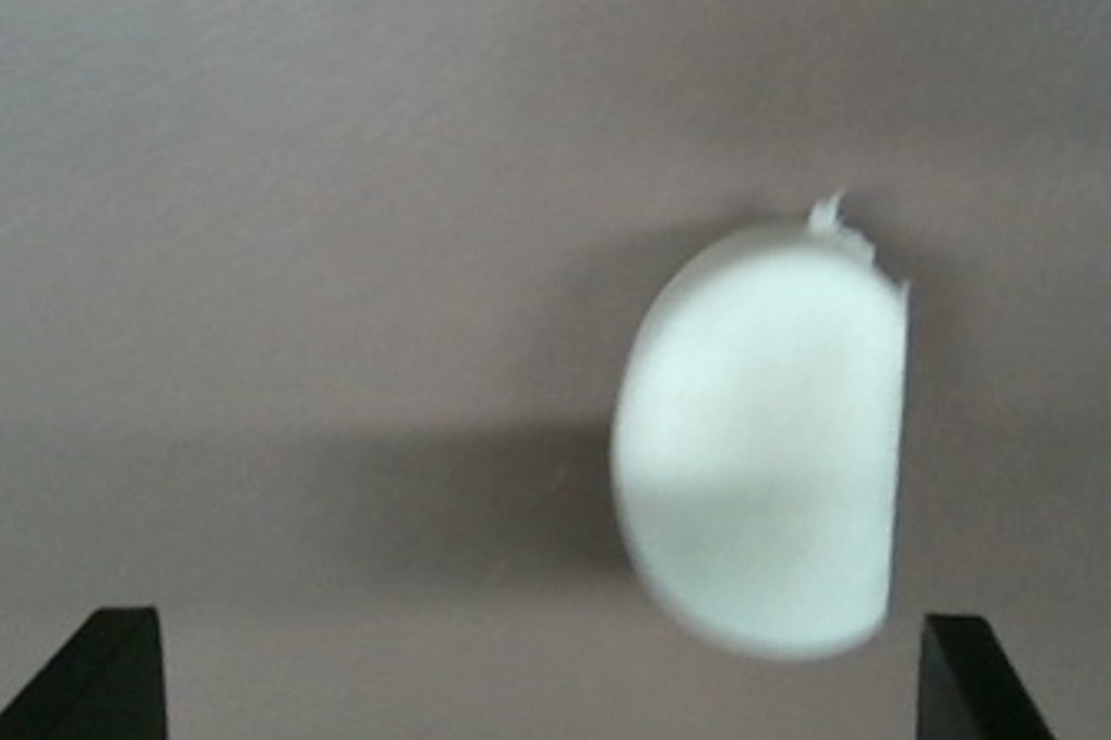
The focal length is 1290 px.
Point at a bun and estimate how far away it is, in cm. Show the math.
Location: (767, 439)
Edges: (615, 413), (900, 433)
Span in pixels = sqrt((900 - 615)**2 + (433 - 413)**2) = 286 px
True span ~ 4.4 cm
Depth = focal length * true span / span in pixels = 1290 * 4.4 / 286 = 19.8 cm
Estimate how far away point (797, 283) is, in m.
0.196
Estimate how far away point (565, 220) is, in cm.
22.1
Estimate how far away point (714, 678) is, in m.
0.232
